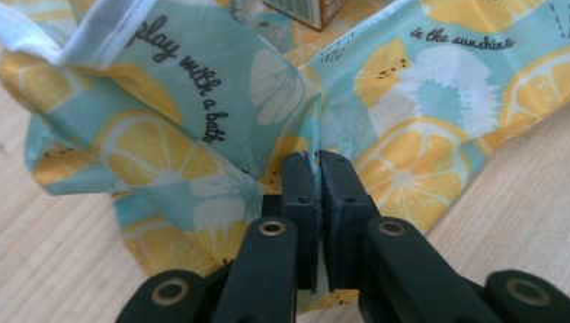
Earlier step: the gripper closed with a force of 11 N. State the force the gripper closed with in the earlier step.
11 N
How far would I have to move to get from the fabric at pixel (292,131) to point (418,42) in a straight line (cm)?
~6.7 cm
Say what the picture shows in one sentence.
The jaws of a black gripper hold a bunched-up, lemon-patterned cloth over a light wood surface.
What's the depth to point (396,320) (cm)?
~6.6 cm
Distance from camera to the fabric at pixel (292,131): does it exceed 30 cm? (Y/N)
N
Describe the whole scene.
A black gripper is pinching a crumpled piece of light blue fabric printed with yellow lemons and cursive writing. The fabric lies on a pale wooden surface. Part of a small box is visible at the top edge of the photo.
